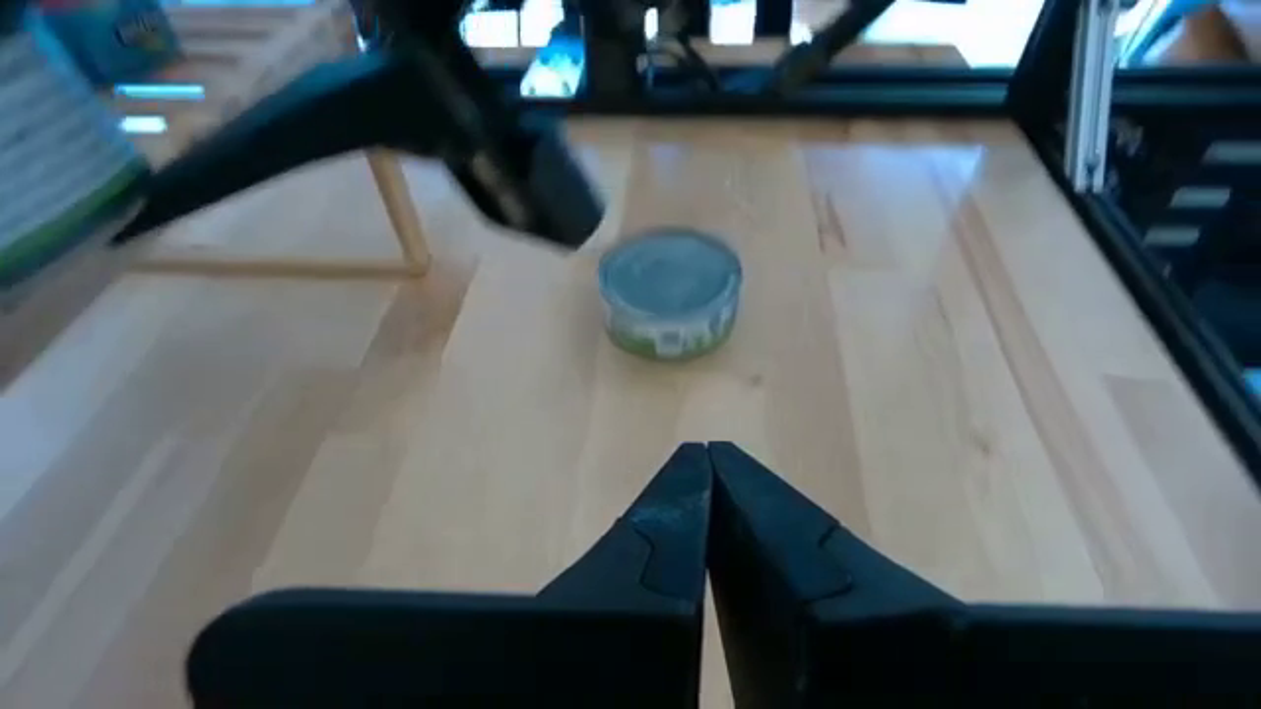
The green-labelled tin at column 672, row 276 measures 3 in across.
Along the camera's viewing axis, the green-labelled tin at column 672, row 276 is 15 in out.
